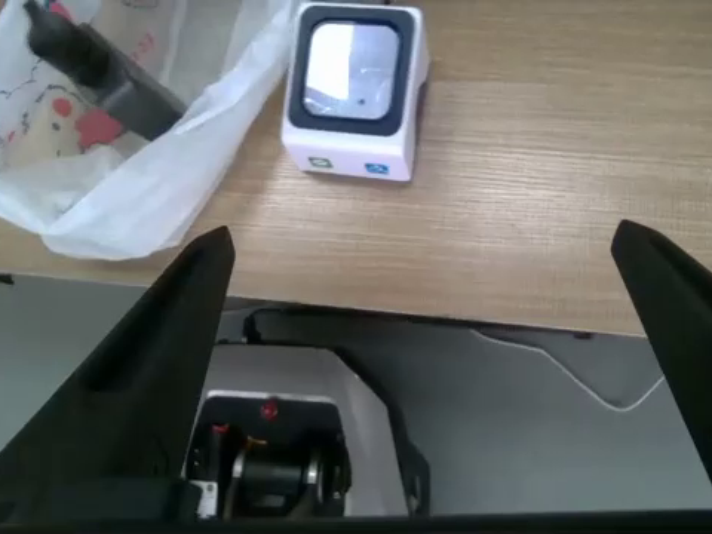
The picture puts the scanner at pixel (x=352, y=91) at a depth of 33.7 cm.
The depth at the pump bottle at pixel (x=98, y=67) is 34.4 cm.
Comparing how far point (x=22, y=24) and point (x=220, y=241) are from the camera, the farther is point (x=22, y=24).
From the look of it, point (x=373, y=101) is 33.4 cm from the camera.
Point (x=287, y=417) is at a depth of 82.3 cm.
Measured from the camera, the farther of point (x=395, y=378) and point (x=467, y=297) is point (x=395, y=378).
